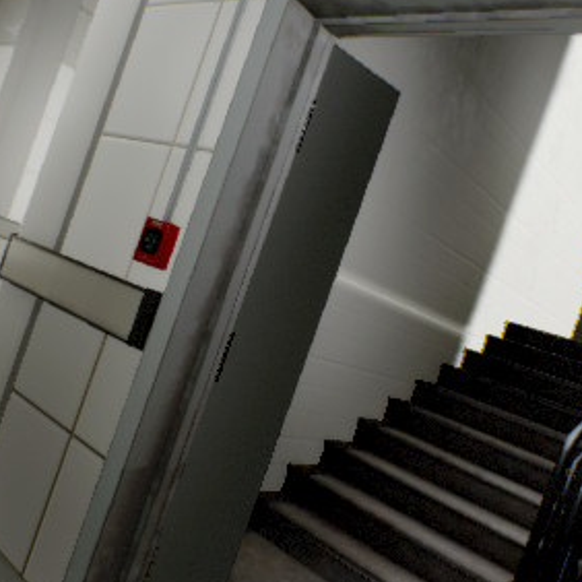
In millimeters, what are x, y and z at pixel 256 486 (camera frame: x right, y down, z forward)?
(-131, 694, 2334)

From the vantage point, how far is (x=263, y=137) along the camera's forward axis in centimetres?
200

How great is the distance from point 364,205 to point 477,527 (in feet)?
6.12

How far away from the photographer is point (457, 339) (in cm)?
526

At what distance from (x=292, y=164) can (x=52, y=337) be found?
104 cm

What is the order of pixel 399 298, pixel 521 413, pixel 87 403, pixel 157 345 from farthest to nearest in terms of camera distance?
pixel 521 413, pixel 399 298, pixel 87 403, pixel 157 345

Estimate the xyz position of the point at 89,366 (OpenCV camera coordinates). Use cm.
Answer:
(-67, 25, 214)

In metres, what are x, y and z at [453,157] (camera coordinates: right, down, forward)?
(1.05, -0.88, 4.51)

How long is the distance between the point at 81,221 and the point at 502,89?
3.49 m

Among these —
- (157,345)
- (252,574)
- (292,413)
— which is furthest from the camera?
(292,413)

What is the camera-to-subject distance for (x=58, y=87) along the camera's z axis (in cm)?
572

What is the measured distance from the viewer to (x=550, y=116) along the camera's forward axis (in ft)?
18.0

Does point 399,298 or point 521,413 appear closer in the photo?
point 399,298

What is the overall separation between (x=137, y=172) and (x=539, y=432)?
326cm

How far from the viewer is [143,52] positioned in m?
2.36

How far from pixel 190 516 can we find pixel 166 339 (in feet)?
2.18

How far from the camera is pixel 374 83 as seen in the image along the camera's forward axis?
7.53ft

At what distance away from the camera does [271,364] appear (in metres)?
2.26

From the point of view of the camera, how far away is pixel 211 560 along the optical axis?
7.45ft

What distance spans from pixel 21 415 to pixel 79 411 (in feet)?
1.11

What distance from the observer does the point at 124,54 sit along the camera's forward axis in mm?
2396

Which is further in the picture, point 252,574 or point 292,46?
point 252,574

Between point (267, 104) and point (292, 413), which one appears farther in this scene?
point (292, 413)
